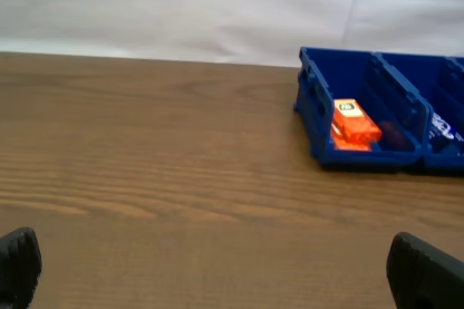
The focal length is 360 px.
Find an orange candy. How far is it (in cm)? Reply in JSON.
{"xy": [355, 127], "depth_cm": 38.5}
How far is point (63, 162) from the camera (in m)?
0.378
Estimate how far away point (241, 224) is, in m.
0.320
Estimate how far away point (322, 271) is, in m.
0.284
